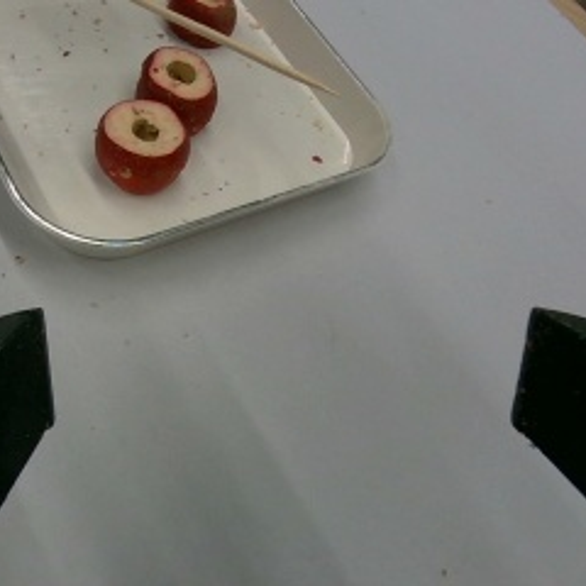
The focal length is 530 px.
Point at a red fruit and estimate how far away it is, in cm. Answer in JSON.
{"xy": [142, 145], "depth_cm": 16.8}
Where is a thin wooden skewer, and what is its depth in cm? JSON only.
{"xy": [201, 28], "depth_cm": 21.6}
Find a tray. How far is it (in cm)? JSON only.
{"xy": [42, 54], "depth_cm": 20.0}
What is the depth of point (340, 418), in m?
0.168
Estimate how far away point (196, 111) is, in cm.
18.8
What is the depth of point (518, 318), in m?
0.213
